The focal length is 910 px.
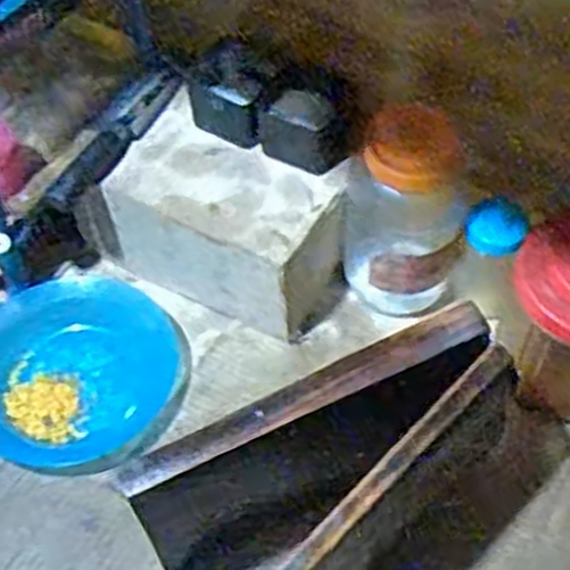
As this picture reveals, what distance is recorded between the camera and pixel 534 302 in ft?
2.587

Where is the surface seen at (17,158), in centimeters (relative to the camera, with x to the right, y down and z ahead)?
(-26.7, -12.8, 94.9)

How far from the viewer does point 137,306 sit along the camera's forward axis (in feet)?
3.254

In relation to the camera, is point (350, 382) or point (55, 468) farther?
point (55, 468)

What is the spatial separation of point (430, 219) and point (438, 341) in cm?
20.6

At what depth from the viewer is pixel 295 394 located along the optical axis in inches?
26.41

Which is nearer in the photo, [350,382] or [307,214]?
[350,382]

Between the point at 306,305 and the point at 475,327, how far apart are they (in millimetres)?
241

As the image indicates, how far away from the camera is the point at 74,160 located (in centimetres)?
90.8

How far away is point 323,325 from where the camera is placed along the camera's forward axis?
3.175 ft

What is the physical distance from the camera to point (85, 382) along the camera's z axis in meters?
0.941

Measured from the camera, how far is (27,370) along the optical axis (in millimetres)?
947

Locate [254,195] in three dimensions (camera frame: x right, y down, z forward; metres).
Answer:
(-0.029, -0.090, 0.912)

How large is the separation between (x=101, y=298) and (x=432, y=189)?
37.9cm

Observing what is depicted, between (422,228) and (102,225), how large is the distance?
1.055 feet

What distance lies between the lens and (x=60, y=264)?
3.282 feet

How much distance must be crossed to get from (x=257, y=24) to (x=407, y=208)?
0.239 m

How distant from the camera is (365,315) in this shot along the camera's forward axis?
969 millimetres

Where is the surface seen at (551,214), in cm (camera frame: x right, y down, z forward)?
(25.6, -6.8, 85.7)

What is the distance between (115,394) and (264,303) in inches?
6.86
